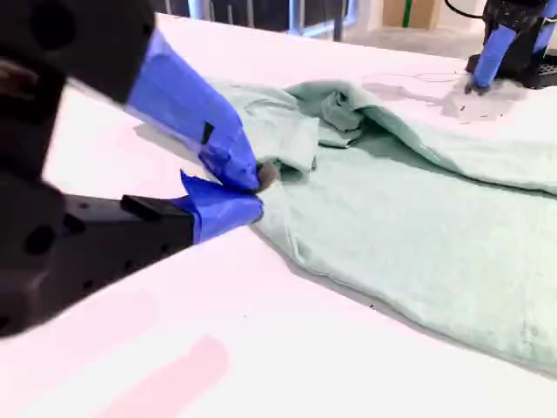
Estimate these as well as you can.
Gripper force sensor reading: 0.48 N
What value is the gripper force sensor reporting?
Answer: The gripper force sensor is reporting 0.48 N.
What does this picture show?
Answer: A robot gripper with blue-covered fingertips is at the edge of a pale green piece of fabric on a white surface, with another blue-tipped device in the background.
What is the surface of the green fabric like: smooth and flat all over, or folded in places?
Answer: Folded and wrinkled in places
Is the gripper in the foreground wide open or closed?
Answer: Closed, or nearly so
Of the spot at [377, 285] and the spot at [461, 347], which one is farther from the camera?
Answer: the spot at [377, 285]
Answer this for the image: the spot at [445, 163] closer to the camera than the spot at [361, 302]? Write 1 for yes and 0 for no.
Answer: 0
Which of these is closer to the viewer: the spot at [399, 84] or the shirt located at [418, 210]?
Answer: the shirt located at [418, 210]
